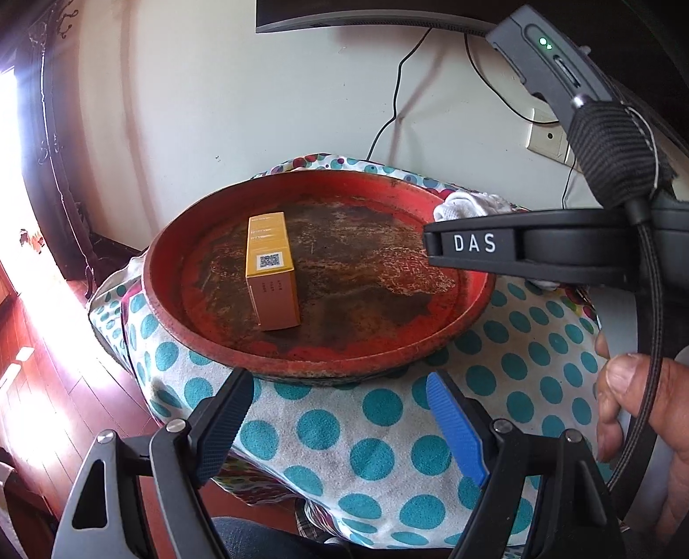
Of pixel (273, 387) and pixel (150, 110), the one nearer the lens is pixel (273, 387).
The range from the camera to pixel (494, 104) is 35.7 centimetres.
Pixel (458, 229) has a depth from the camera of 8.8 centimetres.
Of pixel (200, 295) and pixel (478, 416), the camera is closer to pixel (478, 416).
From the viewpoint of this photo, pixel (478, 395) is 14.9 centimetres away.
